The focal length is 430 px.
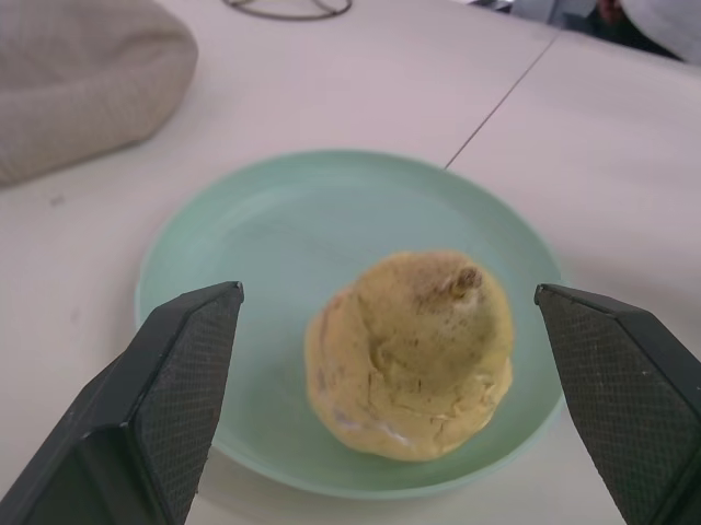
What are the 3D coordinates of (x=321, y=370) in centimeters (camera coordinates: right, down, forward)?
(-1.0, 3.5, 14.2)

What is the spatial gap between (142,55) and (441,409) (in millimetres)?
303

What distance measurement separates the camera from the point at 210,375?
0.08m

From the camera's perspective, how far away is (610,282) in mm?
237

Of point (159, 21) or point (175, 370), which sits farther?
point (159, 21)

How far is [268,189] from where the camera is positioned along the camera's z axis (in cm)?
25.1

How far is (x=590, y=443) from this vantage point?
3.15 inches

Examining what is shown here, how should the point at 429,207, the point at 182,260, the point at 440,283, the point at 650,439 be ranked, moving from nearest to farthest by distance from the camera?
the point at 650,439, the point at 440,283, the point at 182,260, the point at 429,207

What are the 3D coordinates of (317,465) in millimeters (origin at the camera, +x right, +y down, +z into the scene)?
(-12, 70, 149)

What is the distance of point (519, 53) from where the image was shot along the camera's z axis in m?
0.47

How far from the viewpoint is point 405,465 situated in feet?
0.51

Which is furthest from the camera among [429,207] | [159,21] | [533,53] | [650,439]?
[533,53]

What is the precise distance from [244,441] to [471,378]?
0.269 feet

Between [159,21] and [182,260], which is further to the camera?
[159,21]

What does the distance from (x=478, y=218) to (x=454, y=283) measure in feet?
0.46

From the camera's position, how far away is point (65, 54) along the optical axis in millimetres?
275

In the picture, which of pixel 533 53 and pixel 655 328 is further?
pixel 533 53

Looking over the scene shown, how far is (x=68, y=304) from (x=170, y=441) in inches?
6.49

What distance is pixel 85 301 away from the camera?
0.20 m

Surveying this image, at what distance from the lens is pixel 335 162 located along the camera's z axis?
26.6 centimetres

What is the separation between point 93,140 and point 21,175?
0.04m

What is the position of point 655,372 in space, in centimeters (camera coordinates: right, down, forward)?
(4.6, 1.6, 6.4)

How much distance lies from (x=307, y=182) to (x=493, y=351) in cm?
16.8
